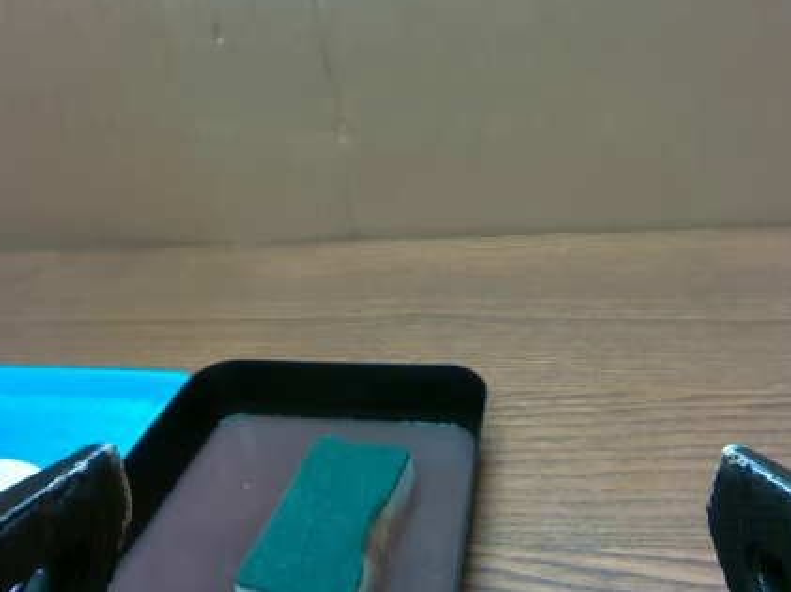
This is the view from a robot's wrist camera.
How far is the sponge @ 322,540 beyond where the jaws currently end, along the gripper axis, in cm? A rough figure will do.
12 cm along the approach axis.
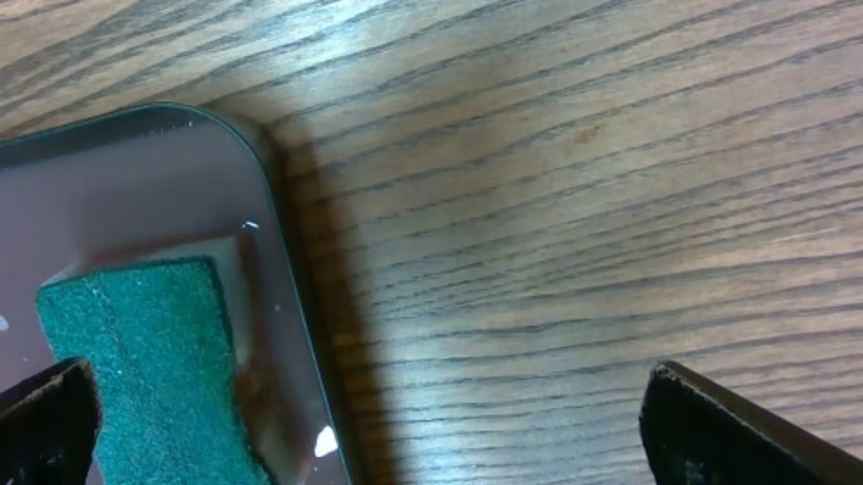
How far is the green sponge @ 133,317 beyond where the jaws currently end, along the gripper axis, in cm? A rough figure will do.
6 cm along the approach axis.
